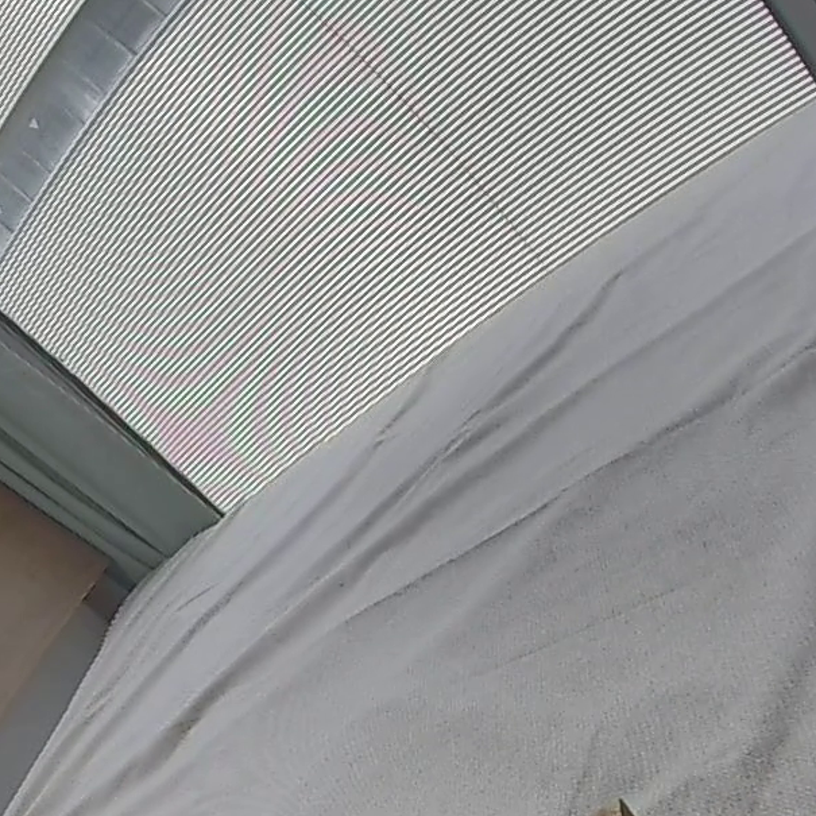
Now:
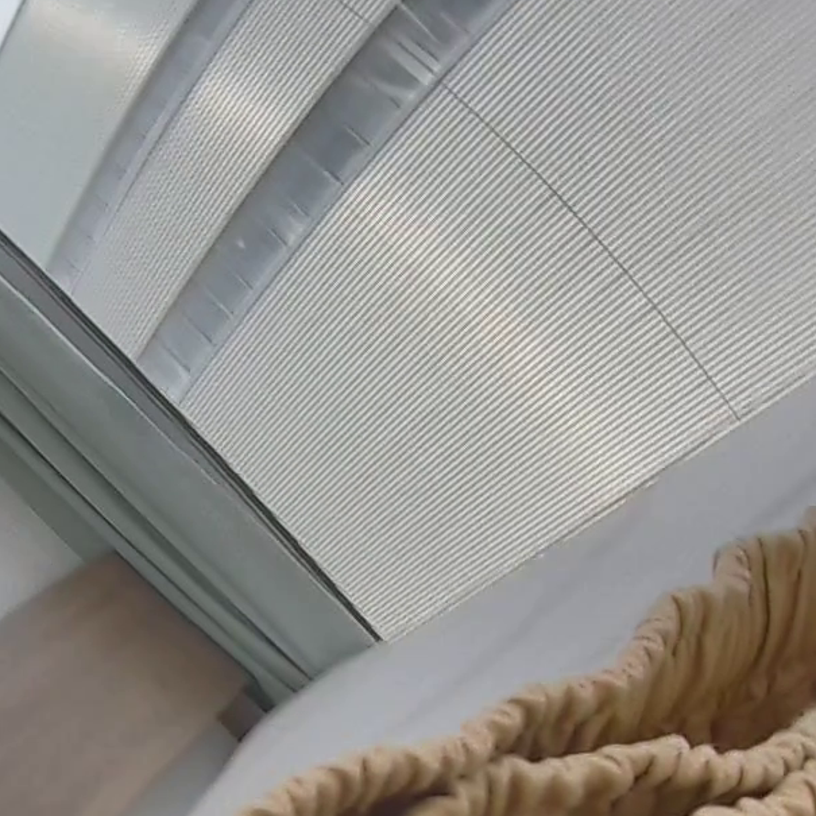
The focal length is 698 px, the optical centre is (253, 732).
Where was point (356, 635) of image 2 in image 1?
[201, 513]
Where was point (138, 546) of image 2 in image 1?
out of view
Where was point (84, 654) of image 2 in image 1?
out of view
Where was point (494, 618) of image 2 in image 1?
[314, 478]
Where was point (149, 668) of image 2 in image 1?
[17, 561]
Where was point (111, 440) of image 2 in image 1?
out of view
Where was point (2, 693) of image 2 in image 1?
out of view
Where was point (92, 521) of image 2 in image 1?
out of view
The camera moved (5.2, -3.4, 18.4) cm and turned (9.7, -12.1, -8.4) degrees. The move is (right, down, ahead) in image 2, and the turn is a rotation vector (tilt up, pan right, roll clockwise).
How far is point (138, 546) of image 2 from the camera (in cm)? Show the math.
In image 1: out of view, so can't triangulate
Depth by eye ≈ 129.0 cm
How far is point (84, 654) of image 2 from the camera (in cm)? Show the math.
In image 1: out of view, so can't triangulate
Depth by eye ≈ 122.9 cm
